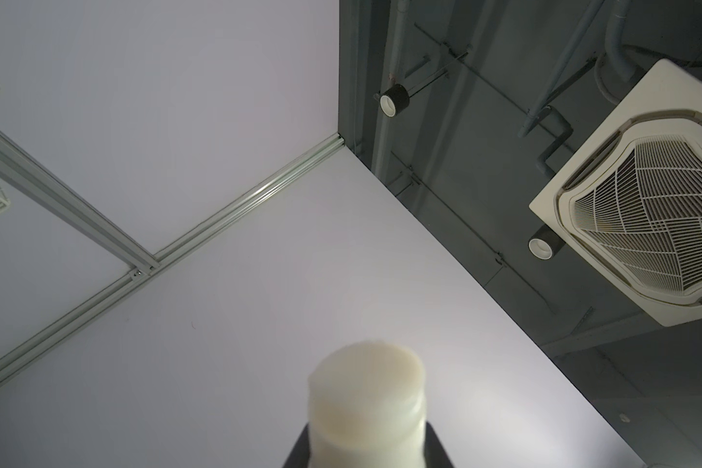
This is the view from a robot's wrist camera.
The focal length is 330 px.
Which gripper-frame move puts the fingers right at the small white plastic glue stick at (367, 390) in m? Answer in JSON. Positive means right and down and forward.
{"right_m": -0.001, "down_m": -0.036, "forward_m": -0.016}

